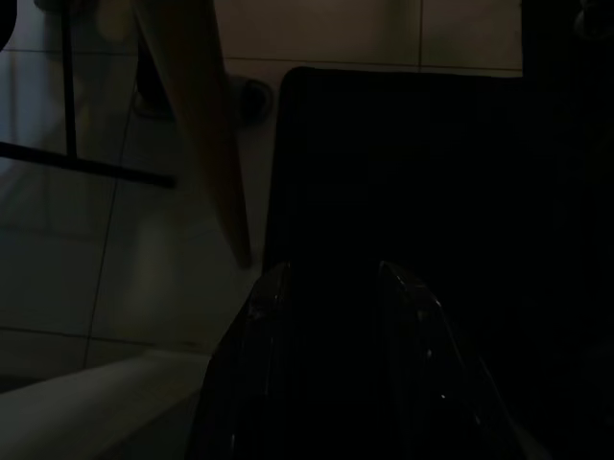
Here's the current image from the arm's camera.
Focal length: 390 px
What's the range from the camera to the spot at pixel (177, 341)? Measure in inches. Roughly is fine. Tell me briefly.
The spot at pixel (177, 341) sits 28 in from the camera.

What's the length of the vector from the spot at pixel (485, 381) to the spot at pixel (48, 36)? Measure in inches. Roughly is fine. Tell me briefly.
distance from the spot at pixel (485, 381) to the spot at pixel (48, 36) is roughly 44 in

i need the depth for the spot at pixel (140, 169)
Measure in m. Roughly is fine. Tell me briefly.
From the viewpoint of this photo, the spot at pixel (140, 169) is 0.79 m away.

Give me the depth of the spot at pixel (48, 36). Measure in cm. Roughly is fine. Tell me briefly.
The spot at pixel (48, 36) appears at a camera distance of 86 cm.

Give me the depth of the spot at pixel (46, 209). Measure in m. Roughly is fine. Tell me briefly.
From the viewpoint of this photo, the spot at pixel (46, 209) is 0.79 m away.

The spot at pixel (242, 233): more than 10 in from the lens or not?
Yes

